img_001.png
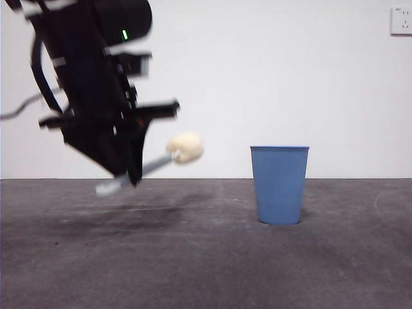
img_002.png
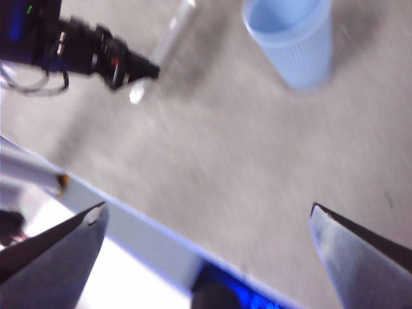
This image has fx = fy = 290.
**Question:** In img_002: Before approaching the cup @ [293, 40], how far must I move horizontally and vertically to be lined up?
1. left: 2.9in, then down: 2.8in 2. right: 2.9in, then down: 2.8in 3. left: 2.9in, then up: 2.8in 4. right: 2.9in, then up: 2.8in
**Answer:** 4

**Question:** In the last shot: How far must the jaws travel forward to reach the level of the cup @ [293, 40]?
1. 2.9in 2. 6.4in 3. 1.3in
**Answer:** 2

